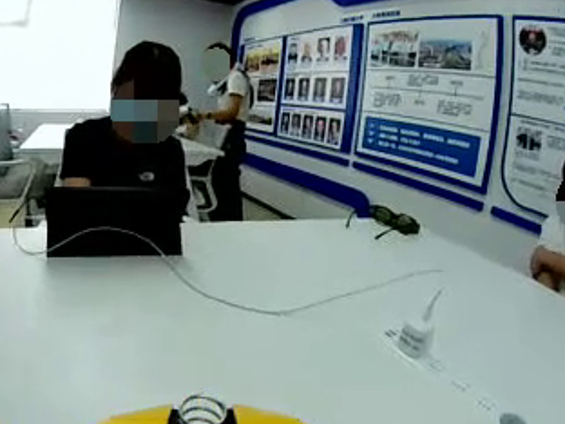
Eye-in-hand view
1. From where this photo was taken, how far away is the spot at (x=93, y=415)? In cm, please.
25.0 centimeters
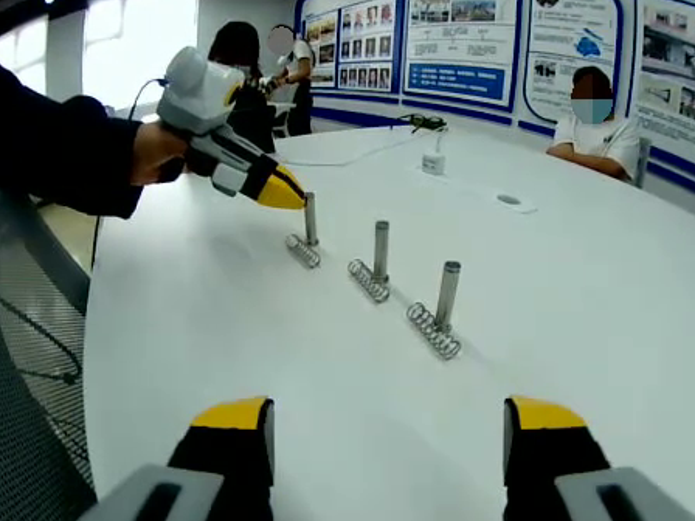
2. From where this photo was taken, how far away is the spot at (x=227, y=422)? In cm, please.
8.9 centimeters
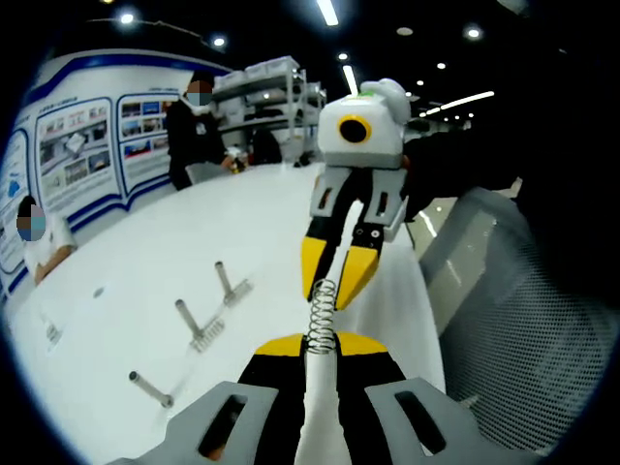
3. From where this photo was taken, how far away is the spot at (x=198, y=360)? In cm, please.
17.1 centimeters
